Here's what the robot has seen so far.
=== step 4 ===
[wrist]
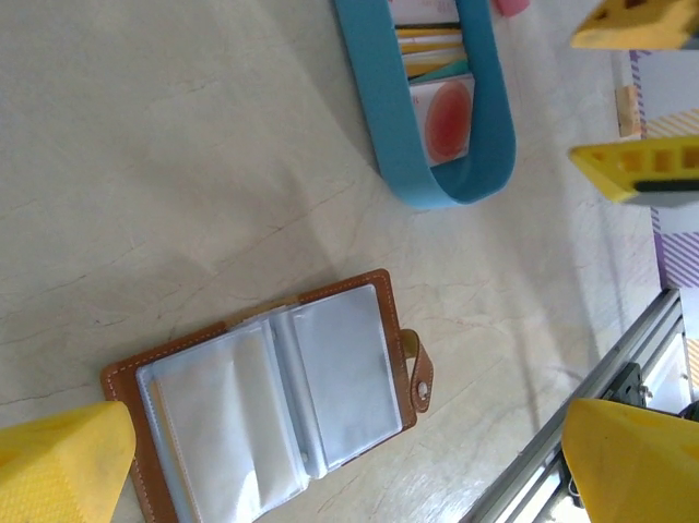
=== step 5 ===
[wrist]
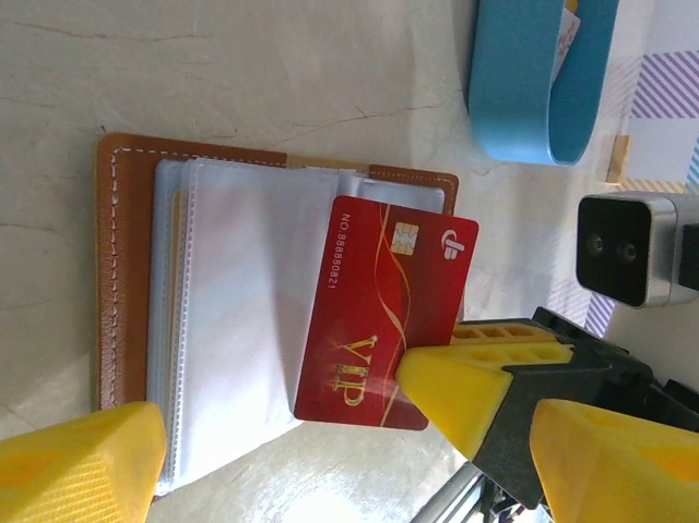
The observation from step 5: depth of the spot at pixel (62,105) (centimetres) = 9.2
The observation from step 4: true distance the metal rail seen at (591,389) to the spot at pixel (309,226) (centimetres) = 39.9
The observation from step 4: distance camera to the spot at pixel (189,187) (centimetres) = 20.4
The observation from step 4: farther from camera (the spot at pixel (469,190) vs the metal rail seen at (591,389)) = metal rail seen at (591,389)
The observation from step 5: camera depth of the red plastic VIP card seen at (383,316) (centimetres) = 15.5
